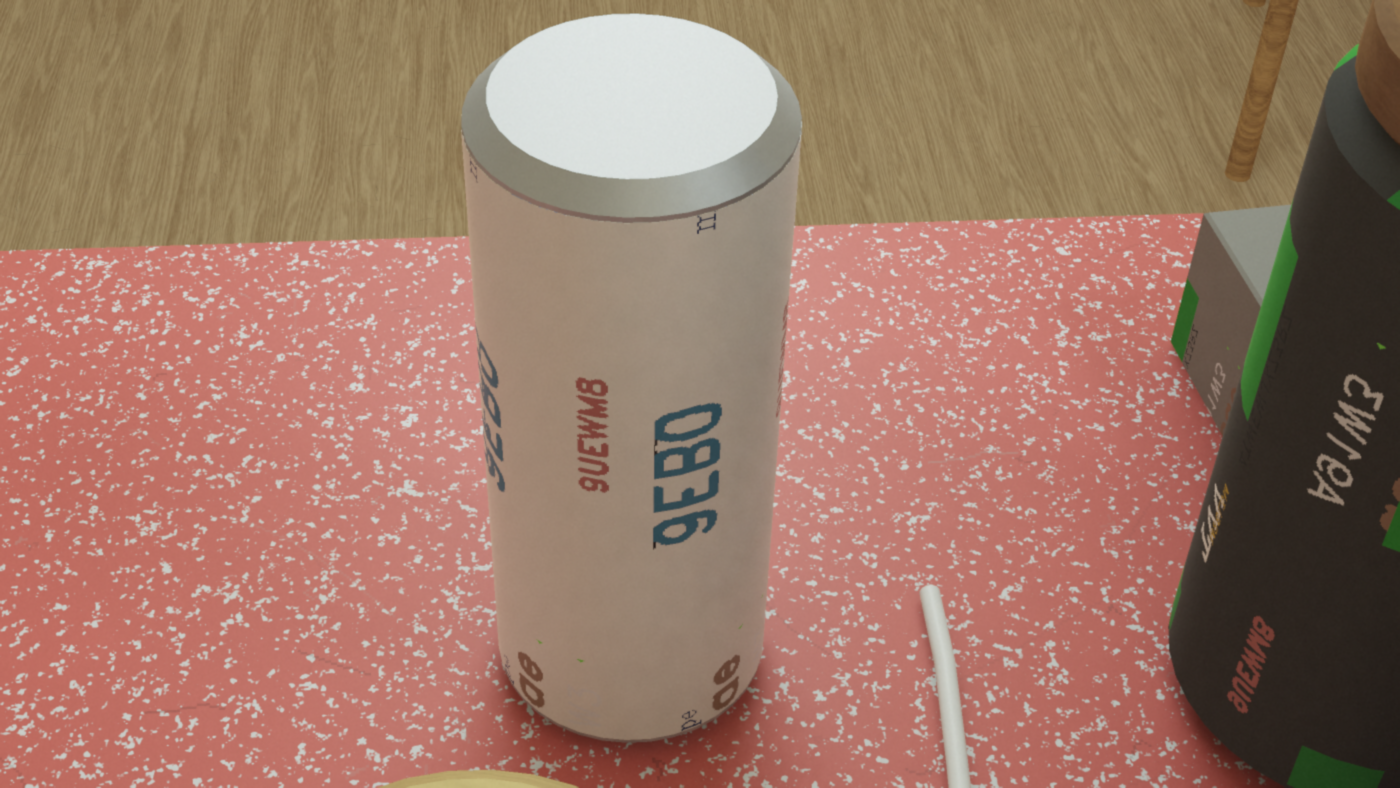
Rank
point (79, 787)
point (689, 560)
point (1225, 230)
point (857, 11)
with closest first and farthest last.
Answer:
point (689, 560) → point (79, 787) → point (1225, 230) → point (857, 11)

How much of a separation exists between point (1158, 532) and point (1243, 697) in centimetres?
6.5

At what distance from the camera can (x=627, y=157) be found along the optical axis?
0.921 ft

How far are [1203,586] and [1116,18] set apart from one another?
208.8 cm

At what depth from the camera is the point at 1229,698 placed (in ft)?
1.169

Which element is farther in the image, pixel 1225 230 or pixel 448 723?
pixel 1225 230

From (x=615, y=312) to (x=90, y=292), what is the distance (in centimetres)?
21.9

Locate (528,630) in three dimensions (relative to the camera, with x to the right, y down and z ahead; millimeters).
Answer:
(-32, 44, 352)

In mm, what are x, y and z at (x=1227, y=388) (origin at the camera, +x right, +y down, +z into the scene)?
(119, -1, 428)

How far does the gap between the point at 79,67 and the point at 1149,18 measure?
4.216ft

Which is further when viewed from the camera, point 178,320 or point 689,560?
point 178,320

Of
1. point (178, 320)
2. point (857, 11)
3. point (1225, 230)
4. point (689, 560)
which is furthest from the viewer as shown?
point (857, 11)

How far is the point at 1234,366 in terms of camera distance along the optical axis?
423 millimetres

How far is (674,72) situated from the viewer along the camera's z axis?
298 mm

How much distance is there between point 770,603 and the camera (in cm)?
39.4

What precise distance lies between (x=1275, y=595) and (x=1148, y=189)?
1811mm

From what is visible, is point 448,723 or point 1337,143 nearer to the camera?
point 1337,143

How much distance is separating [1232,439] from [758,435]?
8.7 cm

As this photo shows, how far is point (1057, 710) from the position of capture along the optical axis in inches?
14.79

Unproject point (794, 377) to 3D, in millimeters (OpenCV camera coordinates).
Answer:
(22, -4, 445)

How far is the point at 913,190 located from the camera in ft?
6.795

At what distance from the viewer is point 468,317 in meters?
0.458

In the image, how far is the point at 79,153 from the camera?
208.2 cm
